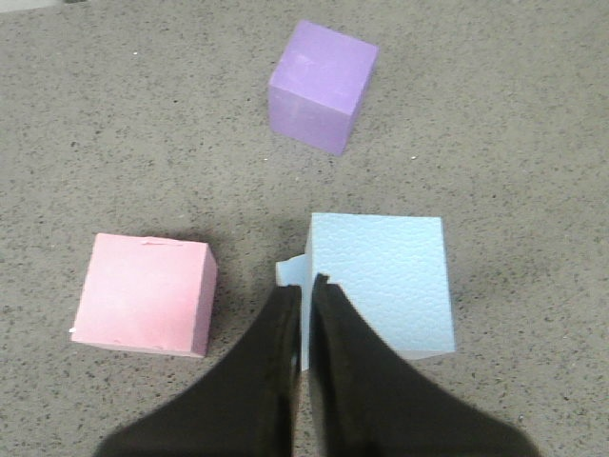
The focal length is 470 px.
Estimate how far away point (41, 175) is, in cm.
33.9
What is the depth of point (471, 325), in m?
0.32
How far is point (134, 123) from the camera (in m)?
0.36
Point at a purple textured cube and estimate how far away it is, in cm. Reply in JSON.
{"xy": [320, 78], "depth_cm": 31.3}
